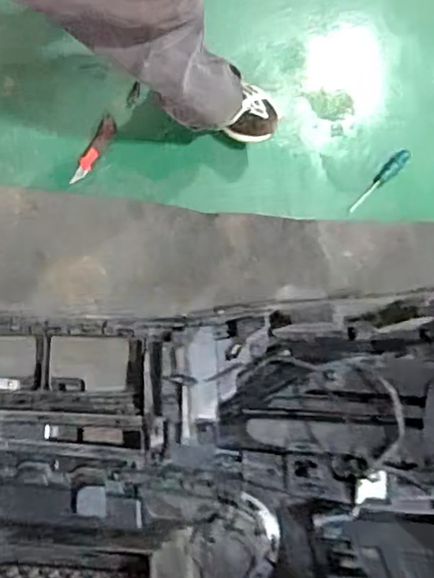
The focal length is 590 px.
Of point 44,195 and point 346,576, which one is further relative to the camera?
point 44,195

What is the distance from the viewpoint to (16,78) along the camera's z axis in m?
1.22

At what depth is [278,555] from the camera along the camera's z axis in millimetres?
1050

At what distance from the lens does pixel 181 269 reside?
119.8 cm

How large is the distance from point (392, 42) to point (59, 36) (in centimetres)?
76.7

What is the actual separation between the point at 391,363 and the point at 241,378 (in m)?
0.23

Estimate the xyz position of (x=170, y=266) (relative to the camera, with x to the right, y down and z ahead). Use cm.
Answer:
(-9.9, -5.2, 119.6)

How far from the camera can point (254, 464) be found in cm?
105.9

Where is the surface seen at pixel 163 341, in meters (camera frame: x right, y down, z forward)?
(-0.101, 0.081, 1.081)

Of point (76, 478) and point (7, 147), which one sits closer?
point (76, 478)

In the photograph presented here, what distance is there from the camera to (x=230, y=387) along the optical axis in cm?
105.3

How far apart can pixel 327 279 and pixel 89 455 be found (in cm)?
54.9

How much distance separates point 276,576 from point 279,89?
0.90 m

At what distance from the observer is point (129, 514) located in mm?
1045

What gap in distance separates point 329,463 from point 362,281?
0.37 m

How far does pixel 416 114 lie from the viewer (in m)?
1.37

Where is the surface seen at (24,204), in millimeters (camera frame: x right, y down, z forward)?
(-388, -169, 1146)

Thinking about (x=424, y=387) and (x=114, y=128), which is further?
(x=114, y=128)

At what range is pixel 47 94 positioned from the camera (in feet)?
4.00

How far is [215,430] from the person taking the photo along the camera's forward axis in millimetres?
1053

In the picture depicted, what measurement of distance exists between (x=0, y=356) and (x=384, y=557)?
66.3cm
